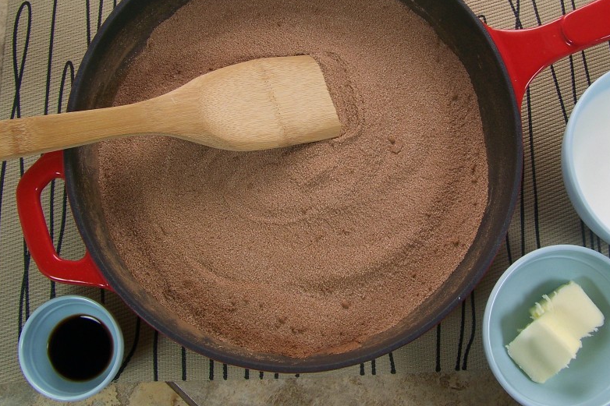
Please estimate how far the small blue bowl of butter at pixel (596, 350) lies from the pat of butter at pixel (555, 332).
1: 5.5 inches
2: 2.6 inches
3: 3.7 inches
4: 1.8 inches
4
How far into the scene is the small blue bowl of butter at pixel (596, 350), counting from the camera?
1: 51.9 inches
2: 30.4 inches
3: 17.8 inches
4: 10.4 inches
3
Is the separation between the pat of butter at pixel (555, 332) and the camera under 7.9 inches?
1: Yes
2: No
2
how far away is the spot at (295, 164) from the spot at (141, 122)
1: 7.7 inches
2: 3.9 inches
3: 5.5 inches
2
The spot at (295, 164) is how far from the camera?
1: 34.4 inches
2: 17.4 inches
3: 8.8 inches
2
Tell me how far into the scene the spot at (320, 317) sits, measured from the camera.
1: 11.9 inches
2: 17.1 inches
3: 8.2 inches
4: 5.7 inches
2
